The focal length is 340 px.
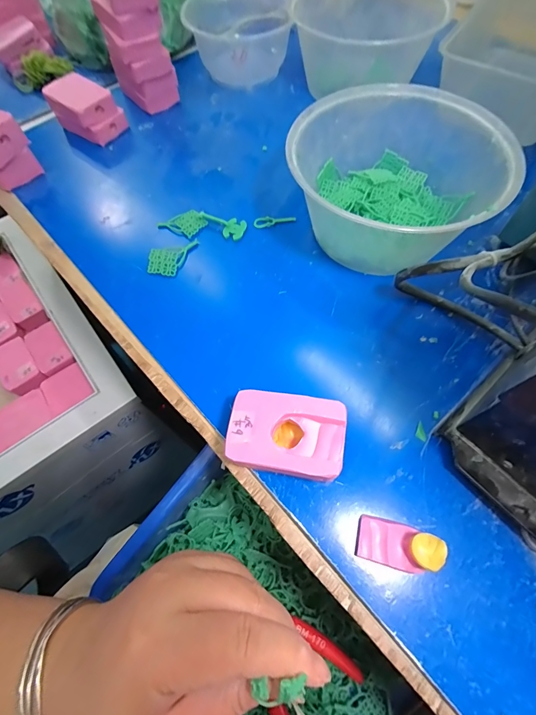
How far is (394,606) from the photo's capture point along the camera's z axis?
0.197 metres

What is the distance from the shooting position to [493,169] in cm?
26.6

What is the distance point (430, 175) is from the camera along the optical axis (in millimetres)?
322

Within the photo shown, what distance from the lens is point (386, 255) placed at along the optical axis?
0.282m

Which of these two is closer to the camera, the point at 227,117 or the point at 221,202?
the point at 221,202

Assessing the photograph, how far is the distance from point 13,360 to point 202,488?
33.2 centimetres

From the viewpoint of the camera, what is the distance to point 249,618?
14.2cm

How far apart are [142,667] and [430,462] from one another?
19.1 cm

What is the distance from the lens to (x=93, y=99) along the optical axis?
36.6 centimetres

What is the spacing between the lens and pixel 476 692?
0.178 metres

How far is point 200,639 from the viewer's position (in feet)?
0.435

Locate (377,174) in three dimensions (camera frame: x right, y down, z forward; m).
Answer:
(0.103, -0.172, 0.326)

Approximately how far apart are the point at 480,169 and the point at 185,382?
0.292 metres

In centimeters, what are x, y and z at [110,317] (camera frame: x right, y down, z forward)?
(-13.2, -3.4, 28.9)

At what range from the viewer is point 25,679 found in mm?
160

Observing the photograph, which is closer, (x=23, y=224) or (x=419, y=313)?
(x=419, y=313)

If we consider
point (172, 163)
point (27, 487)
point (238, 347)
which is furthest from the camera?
point (27, 487)

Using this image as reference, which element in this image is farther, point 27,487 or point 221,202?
point 27,487

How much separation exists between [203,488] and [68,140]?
16.46 inches

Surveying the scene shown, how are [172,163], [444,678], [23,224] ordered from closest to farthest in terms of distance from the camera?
1. [444,678]
2. [23,224]
3. [172,163]

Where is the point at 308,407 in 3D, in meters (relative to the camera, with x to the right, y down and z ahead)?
(0.025, 0.031, 0.214)

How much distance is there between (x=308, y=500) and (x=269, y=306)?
0.153m

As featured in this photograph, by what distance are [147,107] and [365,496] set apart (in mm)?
464
